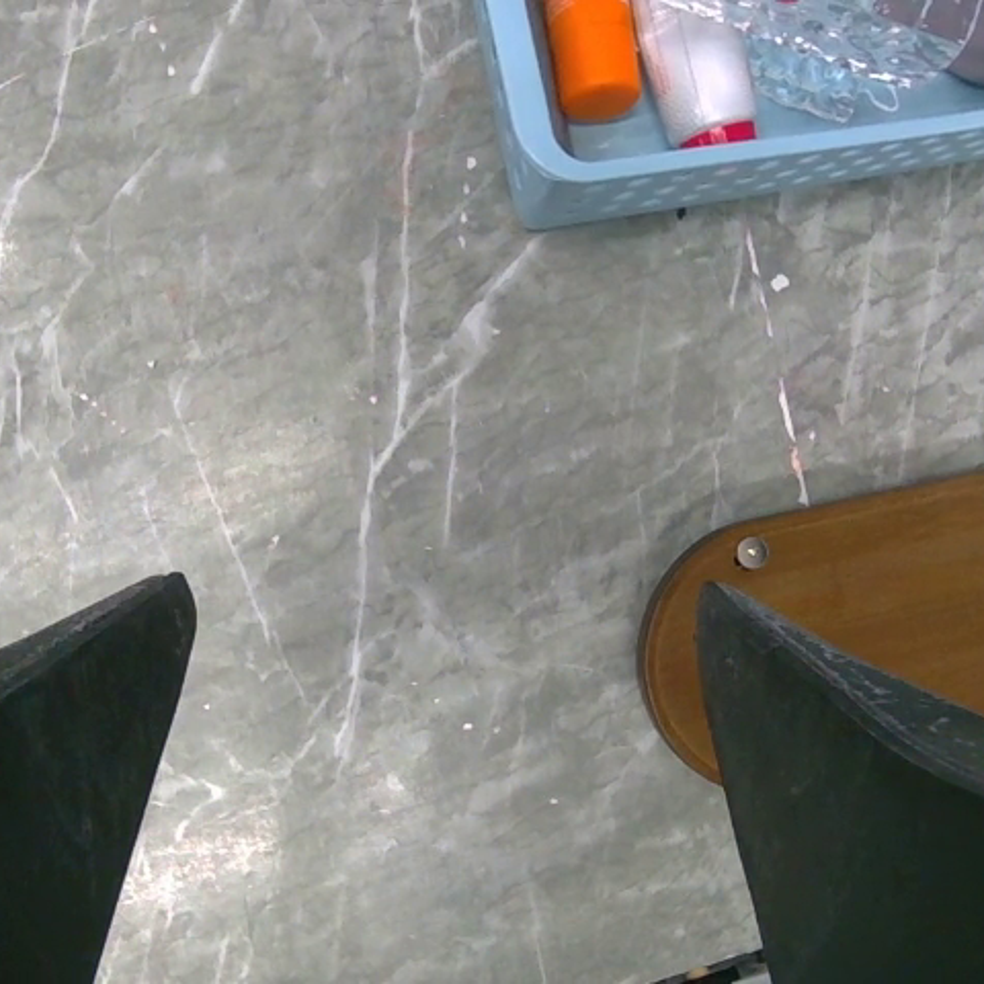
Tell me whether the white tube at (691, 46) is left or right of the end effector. That's right.
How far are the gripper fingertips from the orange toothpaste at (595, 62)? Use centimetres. About 23.4 centimetres straight-line.
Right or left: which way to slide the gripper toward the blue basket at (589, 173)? Going by the photo, right.
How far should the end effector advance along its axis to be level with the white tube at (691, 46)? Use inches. 9.4 inches or so.
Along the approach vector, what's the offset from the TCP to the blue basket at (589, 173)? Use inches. I'd say 5.8 inches.
